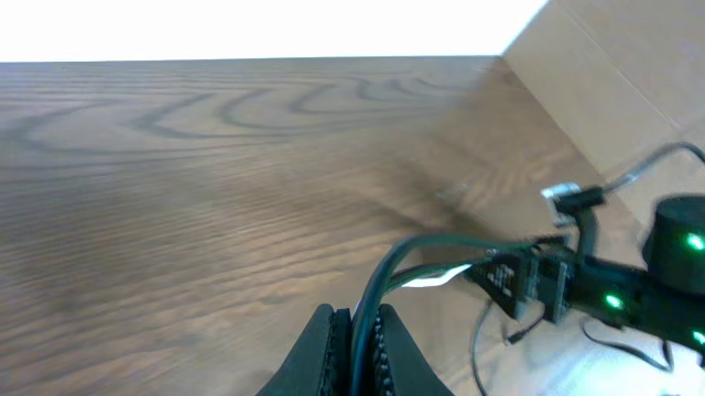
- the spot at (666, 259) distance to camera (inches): 11
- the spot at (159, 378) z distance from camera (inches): 11
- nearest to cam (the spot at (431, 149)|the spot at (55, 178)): spot at (55, 178)
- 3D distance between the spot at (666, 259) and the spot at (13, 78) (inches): 25
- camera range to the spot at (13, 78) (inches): 14
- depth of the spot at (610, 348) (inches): 22
